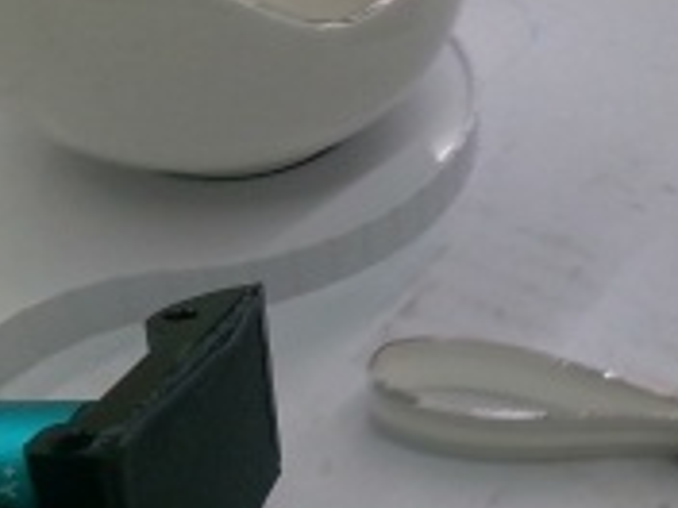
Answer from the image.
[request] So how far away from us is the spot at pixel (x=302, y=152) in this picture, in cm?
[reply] I'd say 21.5 cm.
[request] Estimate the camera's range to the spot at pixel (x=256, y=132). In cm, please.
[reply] 20.0 cm from the camera.
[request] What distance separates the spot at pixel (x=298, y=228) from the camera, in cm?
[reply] About 21.9 cm.
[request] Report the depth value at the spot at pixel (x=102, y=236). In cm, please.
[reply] Maybe 22.0 cm.
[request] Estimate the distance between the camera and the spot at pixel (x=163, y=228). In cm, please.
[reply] I'd say 22.1 cm.
